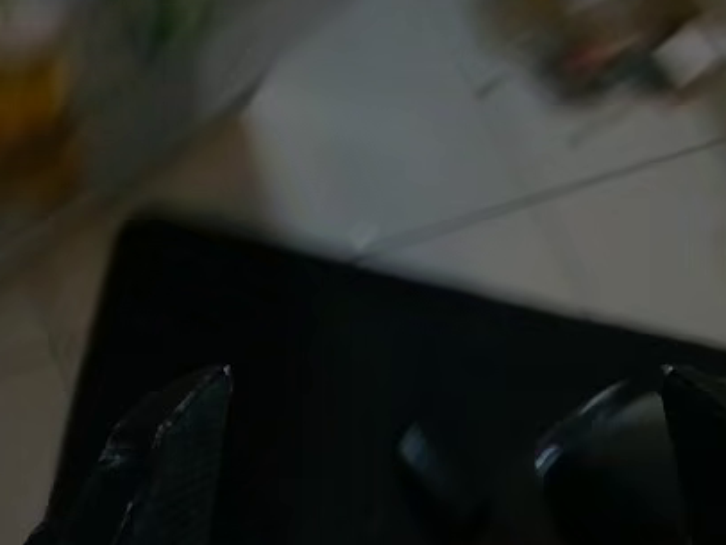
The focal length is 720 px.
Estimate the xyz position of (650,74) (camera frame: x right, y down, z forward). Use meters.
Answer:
(0.416, -0.287, 1.036)

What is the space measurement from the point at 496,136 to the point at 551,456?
0.574 meters

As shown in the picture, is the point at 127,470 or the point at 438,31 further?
the point at 438,31

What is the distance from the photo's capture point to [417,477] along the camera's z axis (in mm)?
731

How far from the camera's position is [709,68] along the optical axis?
1034 mm

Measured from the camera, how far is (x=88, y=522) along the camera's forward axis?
73mm

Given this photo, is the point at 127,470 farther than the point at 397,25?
No

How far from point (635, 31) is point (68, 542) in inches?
42.15

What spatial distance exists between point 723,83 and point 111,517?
113.7 cm

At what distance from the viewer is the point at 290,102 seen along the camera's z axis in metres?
0.862

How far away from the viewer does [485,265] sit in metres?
0.858

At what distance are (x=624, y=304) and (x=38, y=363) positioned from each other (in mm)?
672

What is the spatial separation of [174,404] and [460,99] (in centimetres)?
88.0

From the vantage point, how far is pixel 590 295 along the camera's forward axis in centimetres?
88.8

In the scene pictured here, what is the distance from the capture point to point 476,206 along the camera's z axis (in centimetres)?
88.0

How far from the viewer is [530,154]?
931 mm

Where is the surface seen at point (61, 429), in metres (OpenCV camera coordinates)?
(-0.268, 0.141, 0.645)

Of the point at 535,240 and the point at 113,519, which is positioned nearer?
the point at 113,519

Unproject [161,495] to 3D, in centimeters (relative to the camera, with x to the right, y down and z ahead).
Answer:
(-2.3, 2.5, 8.1)

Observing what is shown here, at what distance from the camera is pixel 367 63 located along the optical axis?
902mm

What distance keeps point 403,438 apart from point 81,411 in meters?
0.317
